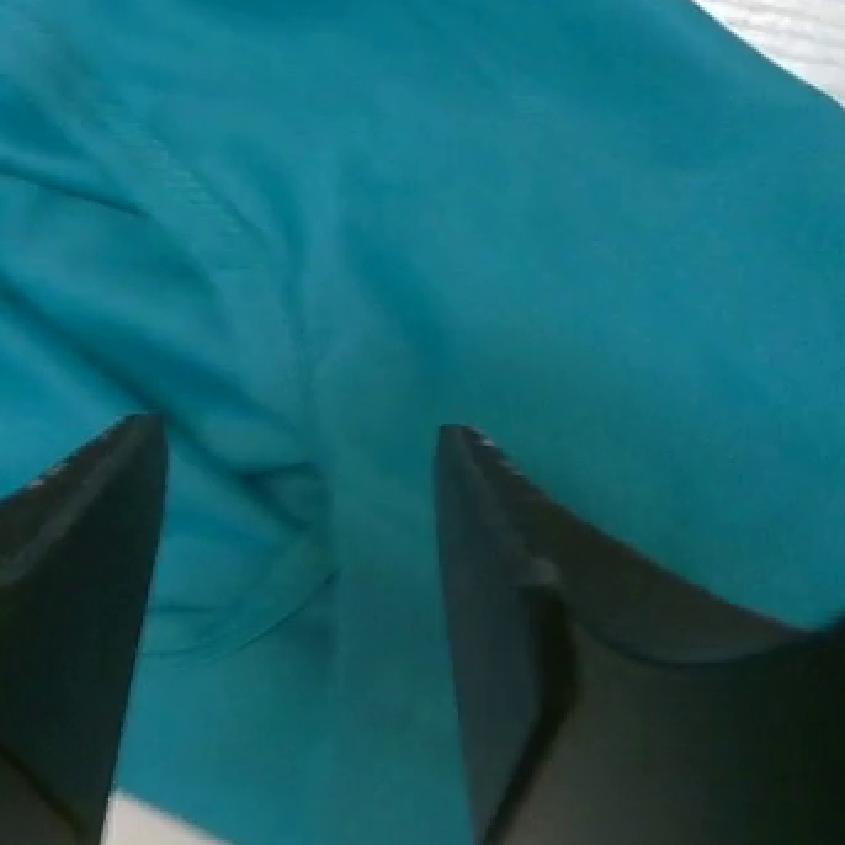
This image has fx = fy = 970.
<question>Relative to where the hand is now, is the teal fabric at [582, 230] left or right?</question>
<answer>Right</answer>
